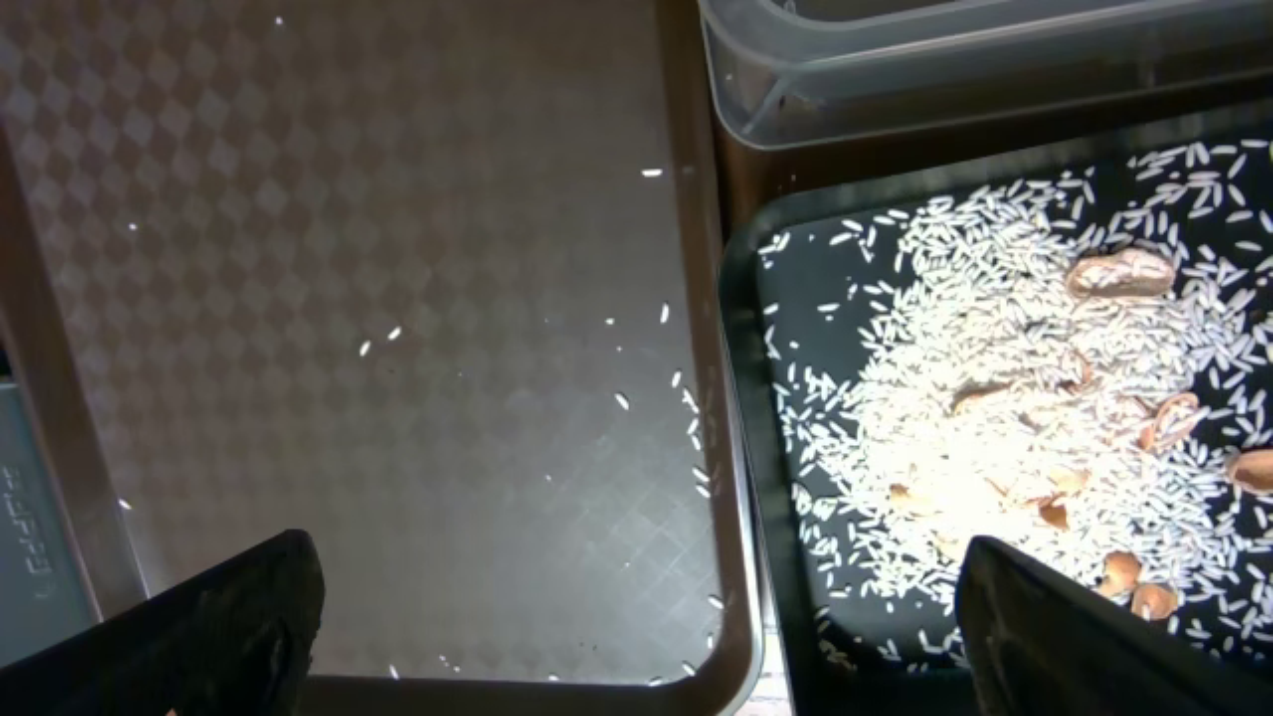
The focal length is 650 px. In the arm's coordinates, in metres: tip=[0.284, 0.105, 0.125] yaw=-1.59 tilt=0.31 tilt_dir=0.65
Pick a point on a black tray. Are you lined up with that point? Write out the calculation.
Black tray: pixel (784, 496)
Going straight down, the gripper lands at: (708, 385)
Gap right in the image ≈ 0.028 m
Gap up in the image ≈ -0.038 m
Image right, in the arm's axes = (cos(yaw), sin(yaw)) = (cos(-1.59), sin(-1.59)) = (-0.019, -1.000)
Image up, in the arm's axes = (-sin(yaw), cos(yaw)) = (1.000, -0.019)
Move = gap right × image right + gap up × image up = 0.028 × (-0.019, -1.000) + (-0.038) × (1.000, -0.019) = (-0.039, -0.027) m
Target = tip + move = (0.284, 0.105) + (-0.039, -0.027) = (0.245, 0.078) m
Distance to move = √((-0.039)² + (-0.027)²) = 0.047 m
Lined up (within 0.02 m)? 0.047 ≥ 0.02, so no
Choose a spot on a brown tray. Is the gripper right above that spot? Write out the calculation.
Brown tray: pixel (359, 299)
Going straight down, the gripper lands at: (708, 385)
Gap right in the image ≈ -0.134 m
Gap up in the image ≈ 0.026 m
Image right, in the arm's axes = (cos(yaw), sin(yaw)) = (cos(-1.59), sin(-1.59)) = (-0.019, -1.000)
Image up, in the arm's axes = (-sin(yaw), cos(yaw)) = (1.000, -0.019)
Move = gap right × image right + gap up × image up = -0.134 × (-0.019, -1.000) + 0.026 × (1.000, -0.019) = (0.029, 0.134) m
Target = tip + move = (0.284, 0.105) + (0.029, 0.134) = (0.313, 0.239) m
Distance to move = √(0.029² + 0.134²) = 0.137 m
Lined up (within 0.02 m)? 0.137 ≥ 0.02, so no
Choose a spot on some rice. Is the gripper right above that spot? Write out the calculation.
Rice: pixel (997, 398)
Going straight down, the gripper lands at: (708, 385)
Gap right in the image ≈ 0.092 m
Gap up in the image ≈ 0.002 m
Image right, in the arm's axes = (cos(yaw), sin(yaw)) = (cos(-1.59), sin(-1.59)) = (-0.019, -1.000)
Image up, in the arm's axes = (-sin(yaw), cos(yaw)) = (1.000, -0.019)
Move = gap right × image right + gap up × image up = 0.092 × (-0.019, -1.000) + 0.002 × (1.000, -0.019) = (0.000, -0.092) m
Target = tip + move = (0.284, 0.105) + (0.000, -0.092) = (0.284, 0.013) m
Distance to move = √(0.000² + (-0.092)²) = 0.092 m
Lined up (within 0.02 m)? 0.092 ≥ 0.02, so no
